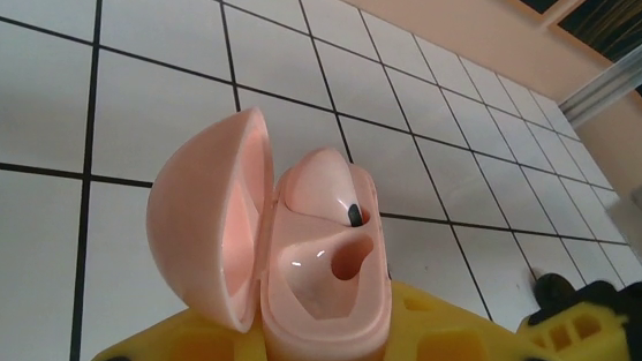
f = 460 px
the lid length estimate: 32 millimeters
range to the pink charging case: 70 millimeters
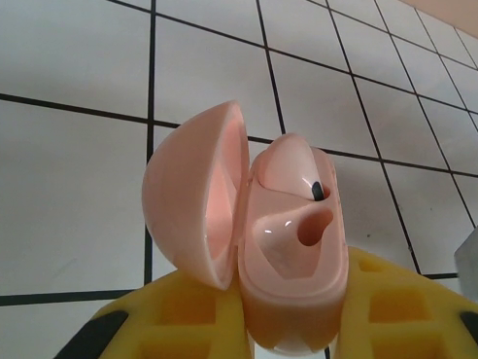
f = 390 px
range to the pale pink charging case: 63 millimeters
